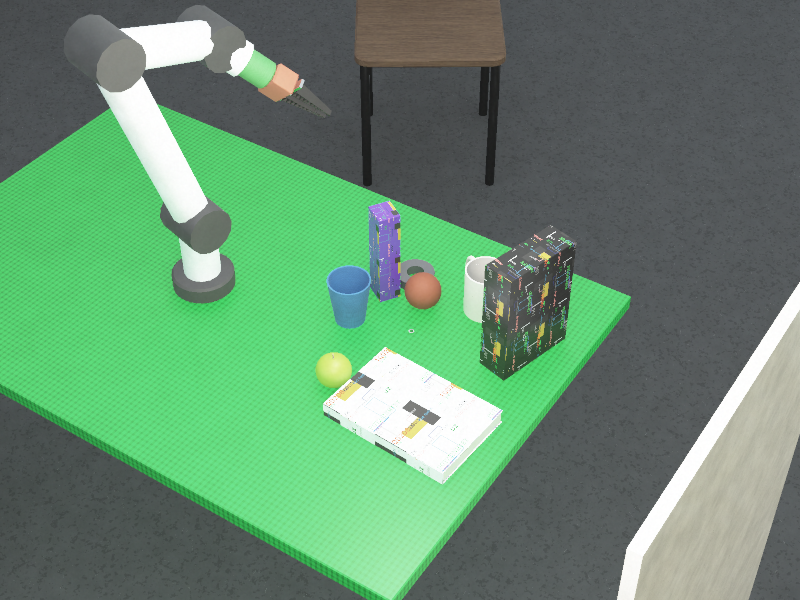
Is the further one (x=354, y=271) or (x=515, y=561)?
(x=515, y=561)

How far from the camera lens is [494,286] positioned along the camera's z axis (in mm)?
2094

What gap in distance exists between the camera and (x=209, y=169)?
2649 millimetres

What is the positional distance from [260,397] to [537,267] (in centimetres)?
51.2

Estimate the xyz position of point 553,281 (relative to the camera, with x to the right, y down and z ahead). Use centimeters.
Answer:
(25.4, -3.1, 214.6)

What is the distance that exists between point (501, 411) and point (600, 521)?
106.1 centimetres

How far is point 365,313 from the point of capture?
2.30 metres

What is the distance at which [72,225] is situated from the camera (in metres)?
2.52

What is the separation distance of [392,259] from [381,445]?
0.37 meters

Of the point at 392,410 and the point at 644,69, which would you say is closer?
the point at 392,410

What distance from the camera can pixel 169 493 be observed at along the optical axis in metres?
3.14

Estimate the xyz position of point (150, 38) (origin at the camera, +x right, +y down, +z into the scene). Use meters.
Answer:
(-0.391, -0.409, 2.031)

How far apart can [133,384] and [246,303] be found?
267 millimetres

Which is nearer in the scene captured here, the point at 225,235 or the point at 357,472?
the point at 357,472

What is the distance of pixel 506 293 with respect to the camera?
207.7 centimetres

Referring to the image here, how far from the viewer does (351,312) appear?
2.27m

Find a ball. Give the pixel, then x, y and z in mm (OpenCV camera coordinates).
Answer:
[423, 290], at (42, -17, 2292)

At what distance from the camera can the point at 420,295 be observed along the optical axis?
7.524 ft
